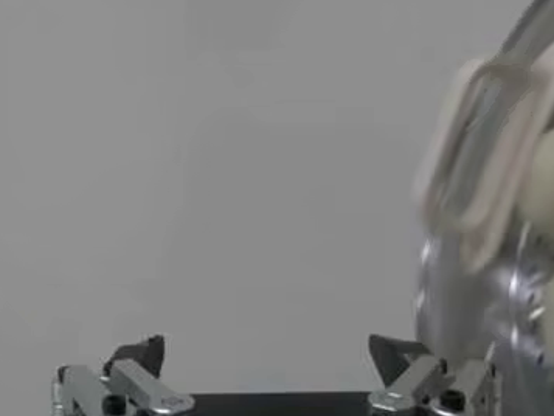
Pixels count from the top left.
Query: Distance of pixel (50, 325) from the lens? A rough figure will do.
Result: about 58 centimetres
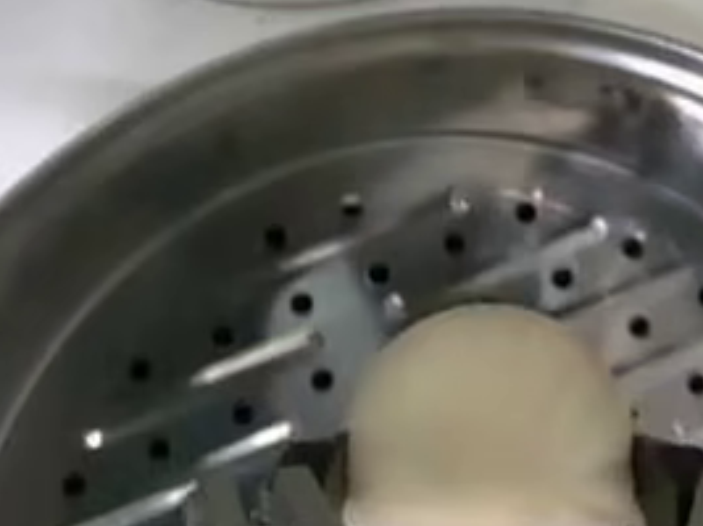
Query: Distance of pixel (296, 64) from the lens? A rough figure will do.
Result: about 21 centimetres
